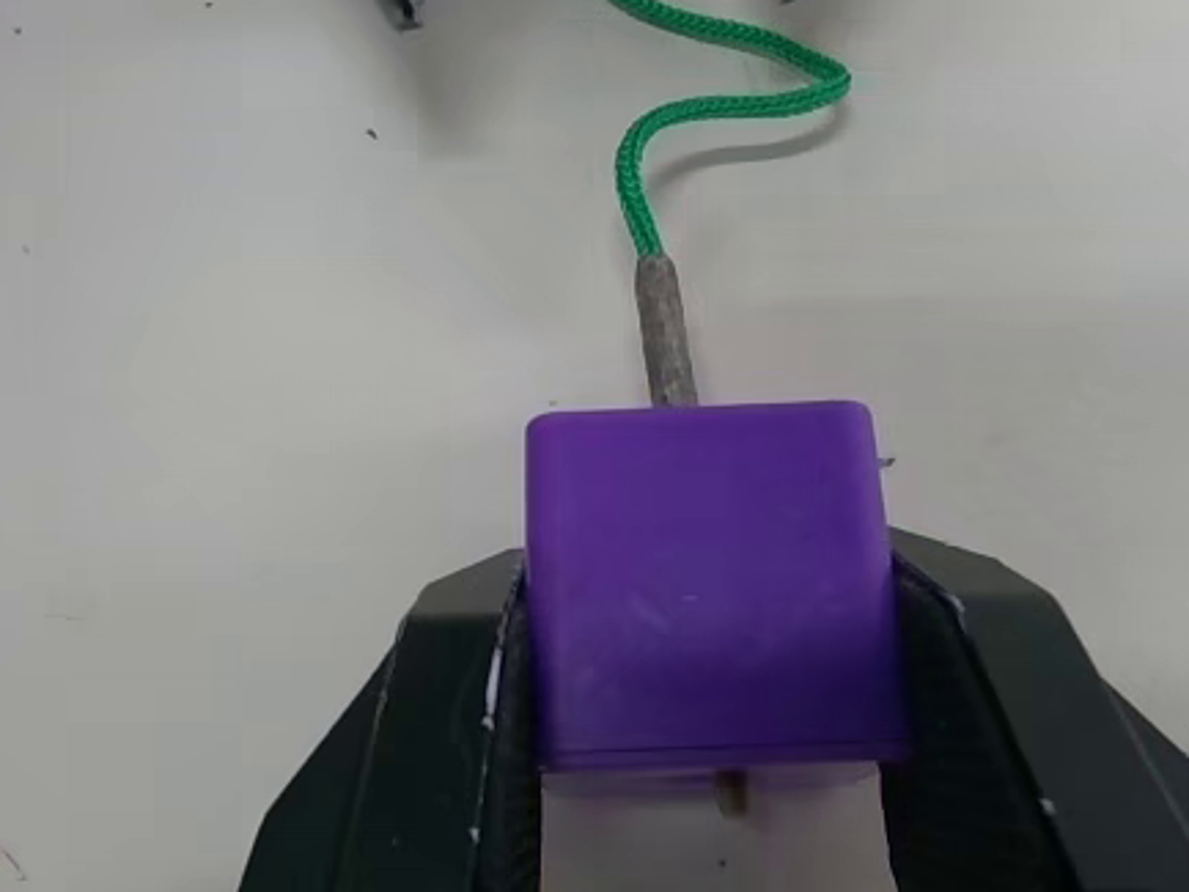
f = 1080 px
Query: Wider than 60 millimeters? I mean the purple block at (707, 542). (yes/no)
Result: no
